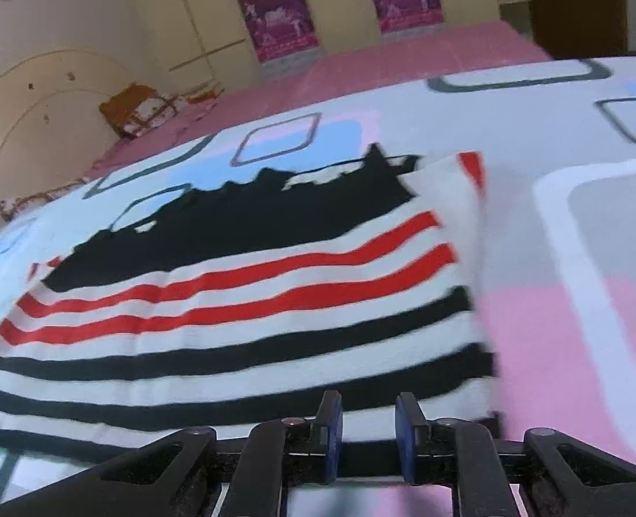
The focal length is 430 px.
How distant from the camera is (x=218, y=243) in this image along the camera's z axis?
0.345 m

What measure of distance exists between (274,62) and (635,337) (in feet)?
8.643

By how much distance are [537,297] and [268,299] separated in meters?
0.161

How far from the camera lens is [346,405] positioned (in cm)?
19.4

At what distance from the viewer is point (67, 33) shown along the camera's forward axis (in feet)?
5.192

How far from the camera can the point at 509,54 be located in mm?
1272

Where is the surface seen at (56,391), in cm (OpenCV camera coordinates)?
(-19.5, 9.1, 26.2)

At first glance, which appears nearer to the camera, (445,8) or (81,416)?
(81,416)

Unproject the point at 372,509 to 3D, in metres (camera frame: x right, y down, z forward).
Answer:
(0.020, 0.100, 0.149)

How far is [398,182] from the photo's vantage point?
0.309 m

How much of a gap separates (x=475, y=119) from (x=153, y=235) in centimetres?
34.8

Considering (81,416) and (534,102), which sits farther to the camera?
(534,102)

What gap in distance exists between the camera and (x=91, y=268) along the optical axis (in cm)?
38.8

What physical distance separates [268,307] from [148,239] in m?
0.211

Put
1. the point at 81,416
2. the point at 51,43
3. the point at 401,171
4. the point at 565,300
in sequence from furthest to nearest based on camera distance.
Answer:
the point at 51,43 > the point at 401,171 > the point at 81,416 > the point at 565,300

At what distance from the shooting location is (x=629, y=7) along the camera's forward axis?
206.6 centimetres

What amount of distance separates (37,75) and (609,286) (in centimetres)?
197.6

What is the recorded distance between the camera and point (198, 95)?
8.162ft

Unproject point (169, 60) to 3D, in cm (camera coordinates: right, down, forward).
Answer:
(-97.6, -128.1, 245.2)

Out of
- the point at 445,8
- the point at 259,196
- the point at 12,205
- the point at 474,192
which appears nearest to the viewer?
the point at 474,192

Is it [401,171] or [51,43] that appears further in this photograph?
[51,43]

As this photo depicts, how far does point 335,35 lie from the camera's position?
2.313m

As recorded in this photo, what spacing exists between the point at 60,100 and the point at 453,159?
6.021 feet
